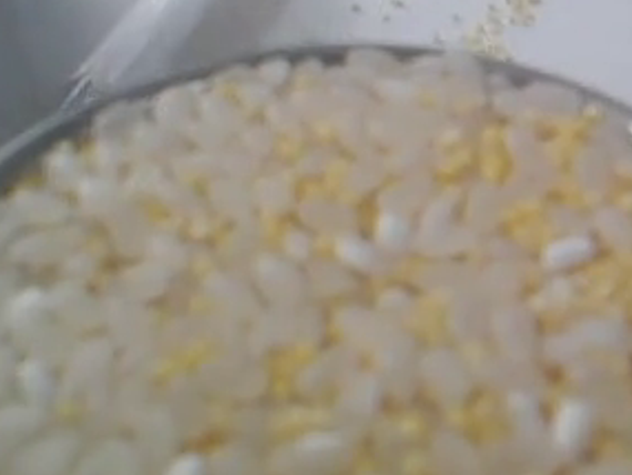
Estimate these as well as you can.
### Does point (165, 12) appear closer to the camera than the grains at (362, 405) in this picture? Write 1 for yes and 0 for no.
0

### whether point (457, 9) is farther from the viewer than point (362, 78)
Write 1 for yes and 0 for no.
1

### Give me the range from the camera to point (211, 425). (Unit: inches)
About 3.1 in.

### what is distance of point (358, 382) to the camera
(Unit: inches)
About 3.2 in.

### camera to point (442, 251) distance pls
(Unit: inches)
About 3.5 in.

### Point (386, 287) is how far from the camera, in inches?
About 3.4 in.

